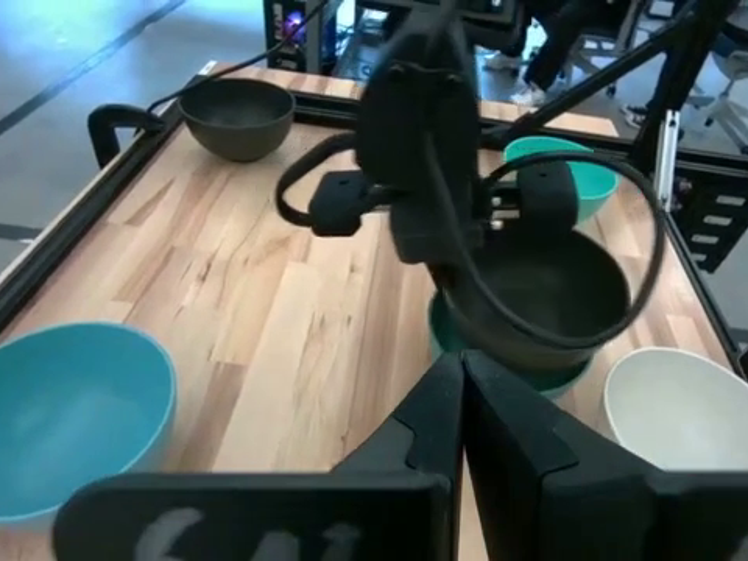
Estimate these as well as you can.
Prompt: how wide would u say the dark bowl at x=239, y=109 is
Options: 205 mm | 83 mm | 323 mm | 131 mm
Response: 131 mm

Prompt: How far does the camera sit from the black bowl at x=557, y=281?
Options: 202 mm | 406 mm
Response: 406 mm

